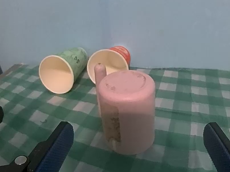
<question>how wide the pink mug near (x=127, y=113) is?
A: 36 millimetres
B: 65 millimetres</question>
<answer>B</answer>
